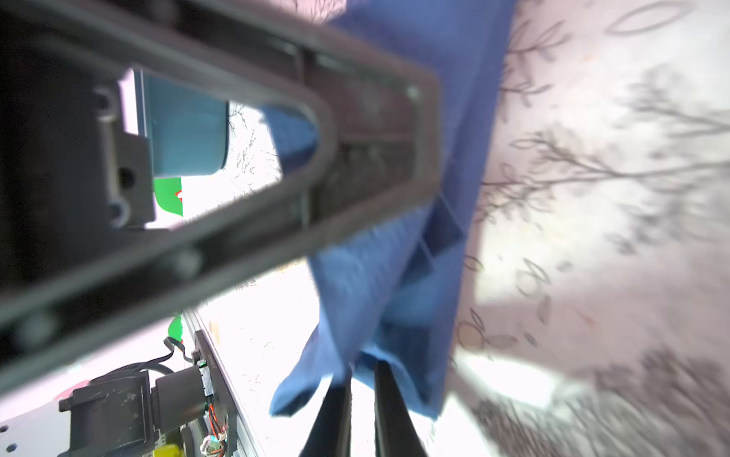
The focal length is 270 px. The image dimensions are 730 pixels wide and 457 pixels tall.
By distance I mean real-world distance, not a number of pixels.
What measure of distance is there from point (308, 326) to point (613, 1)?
17.6 cm

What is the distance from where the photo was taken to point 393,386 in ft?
0.265

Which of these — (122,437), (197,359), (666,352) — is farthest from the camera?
(197,359)

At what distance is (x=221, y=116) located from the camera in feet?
0.851

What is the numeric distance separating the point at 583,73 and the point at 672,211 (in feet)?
0.108

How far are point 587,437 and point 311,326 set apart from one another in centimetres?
13.3

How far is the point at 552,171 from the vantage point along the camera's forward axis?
6.8 cm

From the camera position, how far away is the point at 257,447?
0.268 meters

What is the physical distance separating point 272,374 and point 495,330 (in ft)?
0.666

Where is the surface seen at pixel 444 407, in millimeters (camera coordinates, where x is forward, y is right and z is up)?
(99, 28, -59)

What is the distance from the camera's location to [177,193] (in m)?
0.578

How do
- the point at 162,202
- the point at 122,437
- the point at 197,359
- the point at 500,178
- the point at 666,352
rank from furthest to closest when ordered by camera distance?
the point at 162,202 > the point at 197,359 > the point at 122,437 > the point at 500,178 > the point at 666,352

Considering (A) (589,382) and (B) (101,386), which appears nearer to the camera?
(A) (589,382)

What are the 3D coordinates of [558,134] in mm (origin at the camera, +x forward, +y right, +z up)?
(67, 47, 22)

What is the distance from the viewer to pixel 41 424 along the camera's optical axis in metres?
0.273

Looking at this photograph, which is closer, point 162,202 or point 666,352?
point 666,352

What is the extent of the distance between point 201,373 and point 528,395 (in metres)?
0.456

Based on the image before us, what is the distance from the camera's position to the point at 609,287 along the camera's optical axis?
62mm

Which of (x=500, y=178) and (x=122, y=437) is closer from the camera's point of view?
(x=500, y=178)

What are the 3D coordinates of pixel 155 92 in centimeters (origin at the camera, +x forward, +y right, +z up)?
(21.4, -16.7, 10.2)

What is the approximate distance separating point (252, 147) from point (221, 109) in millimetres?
71

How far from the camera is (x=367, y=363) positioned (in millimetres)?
97

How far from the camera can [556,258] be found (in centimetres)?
7.0
